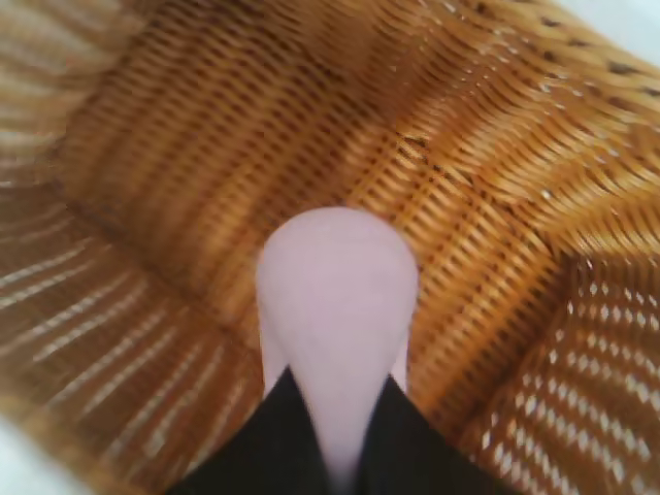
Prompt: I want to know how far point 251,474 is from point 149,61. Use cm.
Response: Roughly 17.6 cm.

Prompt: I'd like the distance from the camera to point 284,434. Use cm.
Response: Roughly 7.8 cm.

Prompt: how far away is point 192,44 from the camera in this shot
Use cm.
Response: Roughly 20.2 cm.

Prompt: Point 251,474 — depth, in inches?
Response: Roughly 2.6 in.

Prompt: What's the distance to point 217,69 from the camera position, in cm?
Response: Roughly 20.3 cm.

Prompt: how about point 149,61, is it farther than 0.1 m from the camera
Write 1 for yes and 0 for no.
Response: 1

